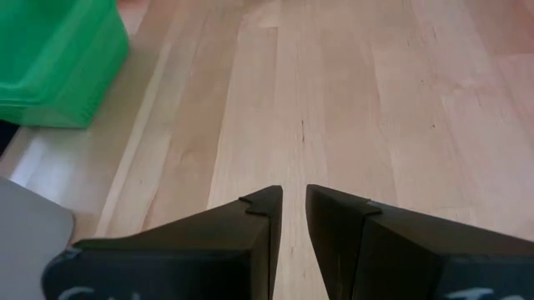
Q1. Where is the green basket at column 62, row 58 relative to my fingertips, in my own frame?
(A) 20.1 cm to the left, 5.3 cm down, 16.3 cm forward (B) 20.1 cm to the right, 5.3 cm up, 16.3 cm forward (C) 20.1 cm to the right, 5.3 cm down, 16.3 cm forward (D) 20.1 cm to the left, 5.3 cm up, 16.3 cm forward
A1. (D) 20.1 cm to the left, 5.3 cm up, 16.3 cm forward

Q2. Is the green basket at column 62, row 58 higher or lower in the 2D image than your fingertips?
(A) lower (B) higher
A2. (B) higher

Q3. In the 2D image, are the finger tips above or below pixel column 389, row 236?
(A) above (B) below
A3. (A) above

